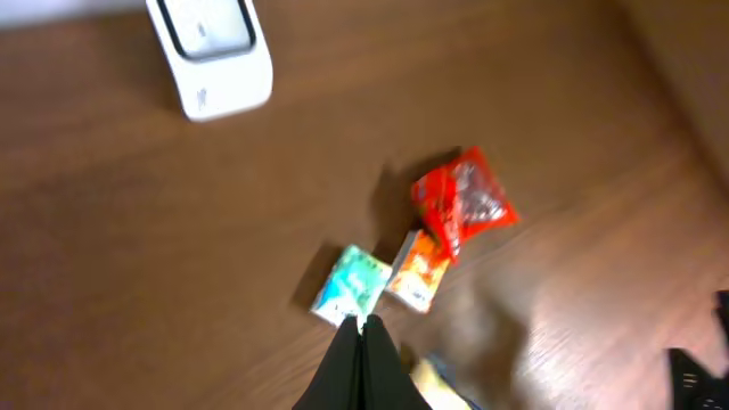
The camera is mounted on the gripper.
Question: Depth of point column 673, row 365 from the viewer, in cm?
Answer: Close to 30.5cm.

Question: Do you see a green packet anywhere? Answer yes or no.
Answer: Yes.

